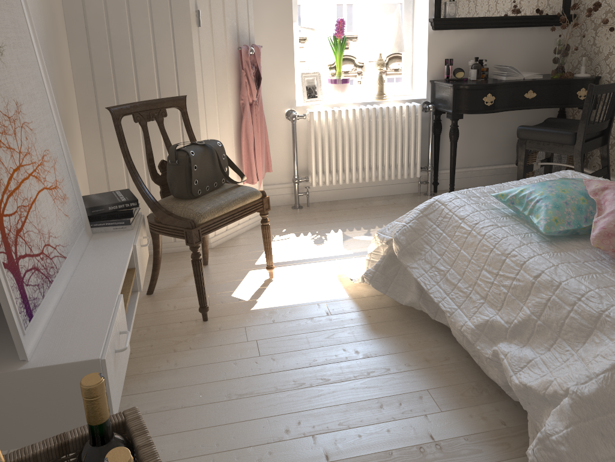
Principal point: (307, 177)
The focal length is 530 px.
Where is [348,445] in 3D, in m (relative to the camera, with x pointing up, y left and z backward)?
(-0.79, -0.12, -1.56)

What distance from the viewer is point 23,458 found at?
0.84m

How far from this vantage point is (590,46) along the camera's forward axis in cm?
372

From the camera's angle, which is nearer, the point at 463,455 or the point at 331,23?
the point at 463,455

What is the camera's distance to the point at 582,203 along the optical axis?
1741 mm

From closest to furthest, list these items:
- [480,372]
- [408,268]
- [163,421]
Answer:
[163,421], [480,372], [408,268]

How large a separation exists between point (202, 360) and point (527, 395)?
1154 mm

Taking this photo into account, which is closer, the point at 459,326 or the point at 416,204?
the point at 459,326

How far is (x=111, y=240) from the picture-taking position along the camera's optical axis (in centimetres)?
199

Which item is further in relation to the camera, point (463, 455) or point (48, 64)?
point (48, 64)

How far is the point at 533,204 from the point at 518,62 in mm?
2399

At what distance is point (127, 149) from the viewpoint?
92.5 inches

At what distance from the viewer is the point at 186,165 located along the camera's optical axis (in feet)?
7.47

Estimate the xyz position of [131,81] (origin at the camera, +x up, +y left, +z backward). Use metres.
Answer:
(0.50, 0.91, -2.74)

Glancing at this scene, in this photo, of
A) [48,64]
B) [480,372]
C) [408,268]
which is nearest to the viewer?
[480,372]

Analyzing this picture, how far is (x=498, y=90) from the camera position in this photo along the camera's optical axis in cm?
344

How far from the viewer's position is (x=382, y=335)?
2.11 metres

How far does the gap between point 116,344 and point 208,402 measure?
1.60ft

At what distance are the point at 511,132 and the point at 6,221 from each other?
3.57 metres

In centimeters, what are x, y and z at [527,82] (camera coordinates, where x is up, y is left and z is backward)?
(63, -146, -351)

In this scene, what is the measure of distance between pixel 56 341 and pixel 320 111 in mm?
2427

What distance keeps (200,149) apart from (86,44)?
0.89 meters

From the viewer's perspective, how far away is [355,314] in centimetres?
228
